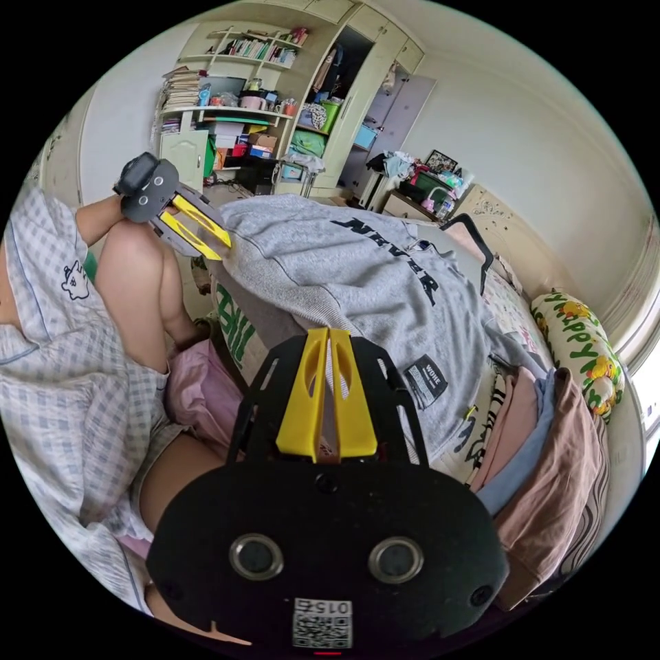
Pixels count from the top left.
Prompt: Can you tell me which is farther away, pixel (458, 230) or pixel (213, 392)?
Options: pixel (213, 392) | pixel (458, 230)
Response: pixel (458, 230)

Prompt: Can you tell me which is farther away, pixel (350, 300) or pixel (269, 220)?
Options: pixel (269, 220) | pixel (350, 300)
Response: pixel (269, 220)

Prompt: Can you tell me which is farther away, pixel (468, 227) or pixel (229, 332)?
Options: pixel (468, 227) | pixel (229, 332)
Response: pixel (468, 227)

